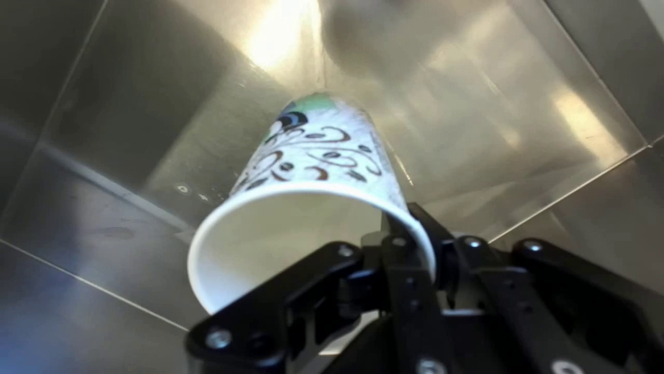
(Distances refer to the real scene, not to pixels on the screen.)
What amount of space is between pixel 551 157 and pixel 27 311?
2.272ft

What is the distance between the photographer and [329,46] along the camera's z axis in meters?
0.310

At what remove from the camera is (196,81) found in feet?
1.086

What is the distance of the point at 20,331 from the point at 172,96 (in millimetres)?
491

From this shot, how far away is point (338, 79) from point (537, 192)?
0.234 meters

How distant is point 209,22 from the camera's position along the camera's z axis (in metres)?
0.301

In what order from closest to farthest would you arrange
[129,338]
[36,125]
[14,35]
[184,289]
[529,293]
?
[529,293] → [14,35] → [36,125] → [184,289] → [129,338]

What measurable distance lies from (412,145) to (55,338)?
604mm

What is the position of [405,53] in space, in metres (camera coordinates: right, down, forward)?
(0.058, -0.110, 0.311)

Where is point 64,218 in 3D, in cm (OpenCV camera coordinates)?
(-30.6, 3.4, 43.2)

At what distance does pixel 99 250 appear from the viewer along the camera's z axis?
461mm

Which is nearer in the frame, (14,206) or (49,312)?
(14,206)

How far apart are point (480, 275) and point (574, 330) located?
3.1cm

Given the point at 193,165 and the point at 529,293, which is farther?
the point at 193,165

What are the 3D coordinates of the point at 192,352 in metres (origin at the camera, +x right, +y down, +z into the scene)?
(-0.030, 0.034, 0.079)

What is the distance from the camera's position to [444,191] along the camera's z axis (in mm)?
394

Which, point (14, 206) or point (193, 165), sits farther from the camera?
point (14, 206)

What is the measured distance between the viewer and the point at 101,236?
0.447 metres

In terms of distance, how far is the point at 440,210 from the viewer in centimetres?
40.9

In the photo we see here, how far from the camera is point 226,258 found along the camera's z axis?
0.532 ft

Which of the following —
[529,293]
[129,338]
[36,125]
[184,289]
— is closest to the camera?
[529,293]

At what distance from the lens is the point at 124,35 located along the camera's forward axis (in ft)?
1.013

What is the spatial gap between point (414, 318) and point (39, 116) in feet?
1.341
